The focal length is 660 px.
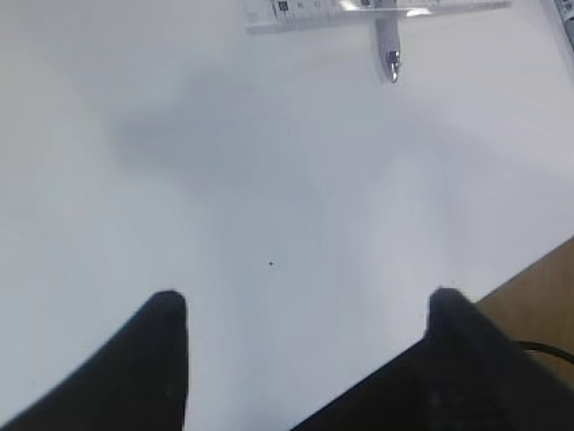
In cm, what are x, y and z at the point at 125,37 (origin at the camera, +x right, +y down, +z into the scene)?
(-7.9, -8.8, 32.3)

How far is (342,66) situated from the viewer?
0.35 meters

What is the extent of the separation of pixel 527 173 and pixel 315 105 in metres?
0.13

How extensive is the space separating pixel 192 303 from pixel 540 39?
0.26 meters

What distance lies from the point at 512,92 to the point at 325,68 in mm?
115

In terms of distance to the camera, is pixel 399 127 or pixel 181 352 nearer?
pixel 181 352

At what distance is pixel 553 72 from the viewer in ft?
1.28

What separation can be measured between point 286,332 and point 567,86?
0.742 ft

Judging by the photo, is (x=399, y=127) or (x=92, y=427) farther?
(x=399, y=127)

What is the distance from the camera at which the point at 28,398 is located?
11.24 inches

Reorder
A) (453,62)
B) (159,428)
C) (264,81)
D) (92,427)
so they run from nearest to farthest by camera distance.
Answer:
(92,427) → (159,428) → (264,81) → (453,62)

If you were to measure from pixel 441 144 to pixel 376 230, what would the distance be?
0.209 ft

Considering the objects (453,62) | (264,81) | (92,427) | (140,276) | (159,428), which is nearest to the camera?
(92,427)

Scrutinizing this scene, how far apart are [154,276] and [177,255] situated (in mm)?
14

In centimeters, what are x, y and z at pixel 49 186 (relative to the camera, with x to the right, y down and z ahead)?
(-10.7, -1.3, 30.1)

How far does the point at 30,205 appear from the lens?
298 mm

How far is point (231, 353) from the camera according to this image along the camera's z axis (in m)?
0.31

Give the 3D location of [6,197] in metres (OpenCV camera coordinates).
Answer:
(-0.124, -0.008, 0.296)

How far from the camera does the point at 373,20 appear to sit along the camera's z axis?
36.1 centimetres

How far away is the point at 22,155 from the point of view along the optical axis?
11.83 inches

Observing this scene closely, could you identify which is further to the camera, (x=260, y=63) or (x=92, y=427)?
(x=260, y=63)

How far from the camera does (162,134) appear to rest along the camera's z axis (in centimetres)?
32.0

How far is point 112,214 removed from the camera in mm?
307
